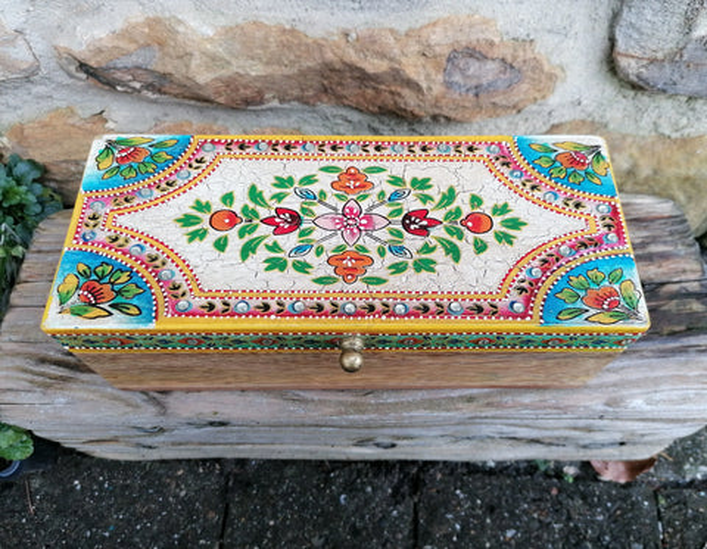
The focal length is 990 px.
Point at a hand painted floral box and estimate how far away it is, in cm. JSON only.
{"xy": [348, 264], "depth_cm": 49.8}
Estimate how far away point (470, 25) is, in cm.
52.1
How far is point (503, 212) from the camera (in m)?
0.516
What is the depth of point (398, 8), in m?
0.513
